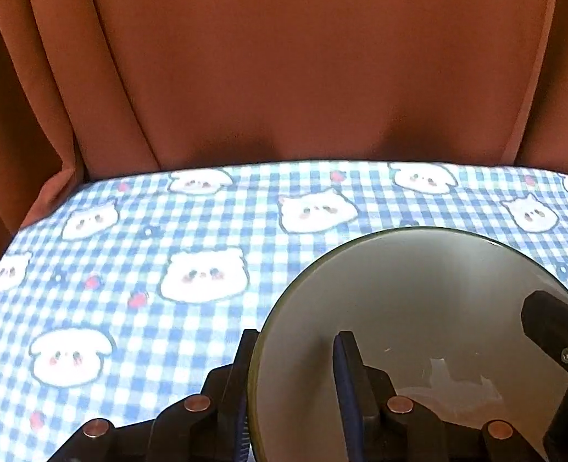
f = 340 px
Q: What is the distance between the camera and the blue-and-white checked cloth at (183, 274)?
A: Approx. 37.1cm.
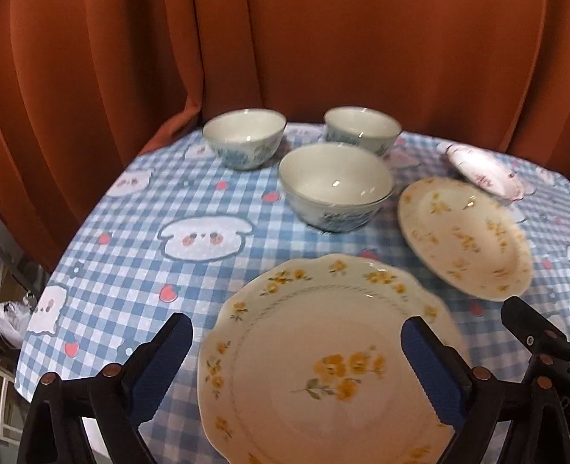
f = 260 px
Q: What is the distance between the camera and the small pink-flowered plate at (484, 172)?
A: Approx. 40.5cm.
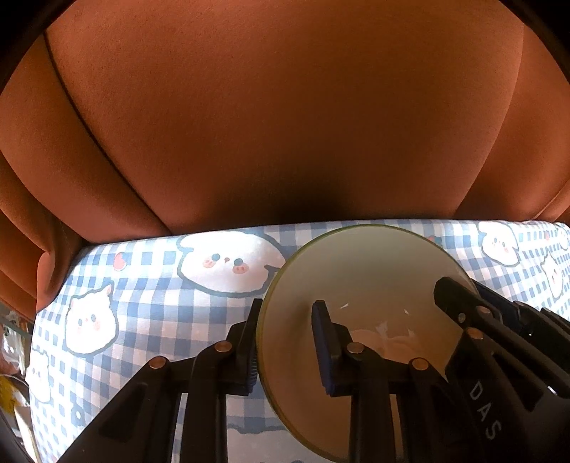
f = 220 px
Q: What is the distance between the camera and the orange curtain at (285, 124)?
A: Approx. 12.6cm.
